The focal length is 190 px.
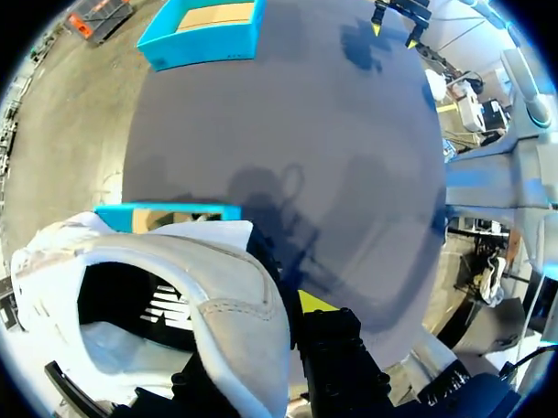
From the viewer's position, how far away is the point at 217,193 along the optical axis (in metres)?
0.416

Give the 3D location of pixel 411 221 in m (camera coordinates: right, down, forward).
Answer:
(0.379, 0.033, 0.459)

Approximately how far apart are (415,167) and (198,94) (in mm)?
629

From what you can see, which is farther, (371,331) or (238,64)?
(371,331)

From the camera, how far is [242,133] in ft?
1.367

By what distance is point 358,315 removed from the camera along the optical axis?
45.6 centimetres

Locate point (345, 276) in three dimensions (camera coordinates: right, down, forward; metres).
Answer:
(0.169, 0.170, 0.447)

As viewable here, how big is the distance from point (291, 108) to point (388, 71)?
39.4 centimetres

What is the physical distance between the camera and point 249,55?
0.391 meters

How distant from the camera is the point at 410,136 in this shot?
0.452 m

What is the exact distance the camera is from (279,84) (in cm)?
41.9

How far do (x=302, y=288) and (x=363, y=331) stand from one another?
0.267 m

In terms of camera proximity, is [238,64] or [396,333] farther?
[396,333]

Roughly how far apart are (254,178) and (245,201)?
0.054 meters

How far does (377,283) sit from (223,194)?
463 millimetres

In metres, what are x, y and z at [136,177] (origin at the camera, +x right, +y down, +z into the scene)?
(-0.365, -0.084, 0.397)

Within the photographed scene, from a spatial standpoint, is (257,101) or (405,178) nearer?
(257,101)

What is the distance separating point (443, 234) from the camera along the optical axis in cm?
47.3

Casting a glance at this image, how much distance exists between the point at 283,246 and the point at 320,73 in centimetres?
46.7

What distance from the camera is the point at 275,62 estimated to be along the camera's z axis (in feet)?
1.363

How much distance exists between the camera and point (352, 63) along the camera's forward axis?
43.2 cm
